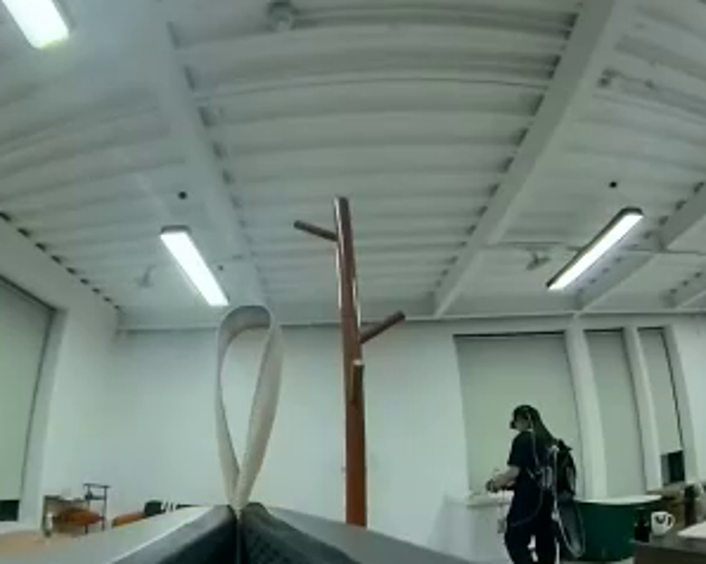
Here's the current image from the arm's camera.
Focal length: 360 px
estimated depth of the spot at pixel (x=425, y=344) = 5.24 metres
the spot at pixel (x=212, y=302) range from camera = 3.71 metres
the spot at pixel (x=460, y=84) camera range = 2.31 metres
